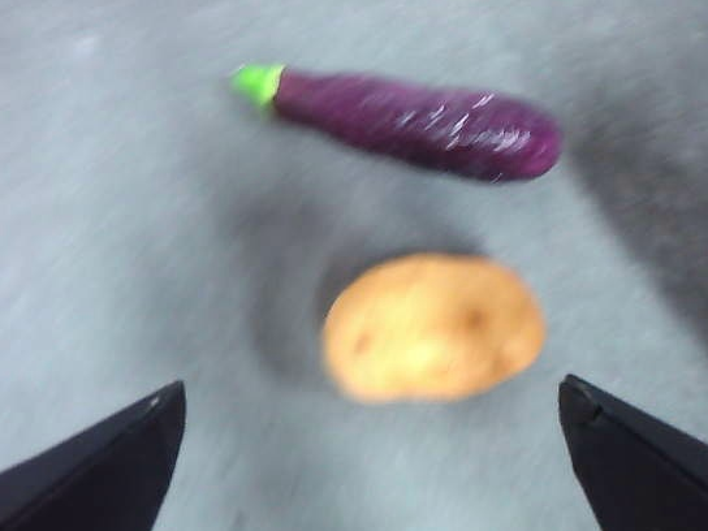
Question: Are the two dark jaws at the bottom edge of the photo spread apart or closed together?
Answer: Spread apart

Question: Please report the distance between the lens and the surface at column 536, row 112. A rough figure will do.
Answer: around 29 centimeters

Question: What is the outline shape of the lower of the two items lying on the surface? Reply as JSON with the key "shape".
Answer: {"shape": "oval"}

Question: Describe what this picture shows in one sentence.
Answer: A purple eggplant with a bright green tip and a yellowish potato lie on a grey surface, with two dark gripper fingers at the lower corners.

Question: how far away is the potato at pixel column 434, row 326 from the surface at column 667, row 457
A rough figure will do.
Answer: around 15 centimeters

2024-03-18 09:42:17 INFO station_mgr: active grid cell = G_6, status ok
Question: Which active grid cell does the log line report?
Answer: G_6

